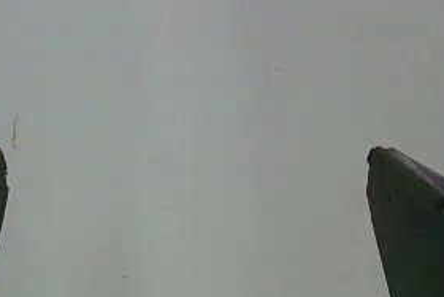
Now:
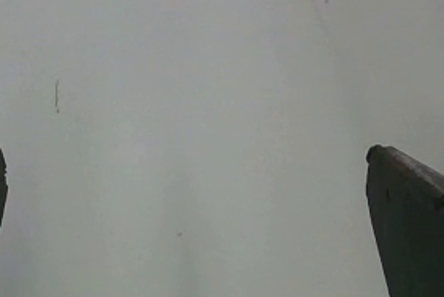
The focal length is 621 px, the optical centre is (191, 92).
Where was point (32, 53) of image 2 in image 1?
out of view
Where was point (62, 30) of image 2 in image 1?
[24, 70]
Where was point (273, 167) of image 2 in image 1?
[217, 219]
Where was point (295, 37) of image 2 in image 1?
[245, 99]
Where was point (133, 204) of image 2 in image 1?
[80, 243]
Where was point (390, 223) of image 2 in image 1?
on the gripper
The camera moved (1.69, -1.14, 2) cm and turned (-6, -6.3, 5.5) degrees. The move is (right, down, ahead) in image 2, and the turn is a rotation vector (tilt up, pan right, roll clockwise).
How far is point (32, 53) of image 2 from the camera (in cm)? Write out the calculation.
Match in image 1: out of view, so can't triangulate
Depth by eye ≈ 44.2 cm
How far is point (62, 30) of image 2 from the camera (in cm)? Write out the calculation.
Match in image 1: (24, 70)
Lens distortion: small
Corrected for the turn = (24, 70) rotated by (6, 6.3, -5.5) degrees = (90, 18)
Disparity in x = 90 - 62 = 28 px
Pixels from centre = 90 - 191 = -101 px
Depth = (focal length * move right - pixels from centre * move ahead) / disparity = (621 * 1.69 - (-101) * 2) / 28 = (1049.49 - (-202)) / 28 = 1251.49 / 28 = 44.7 cm
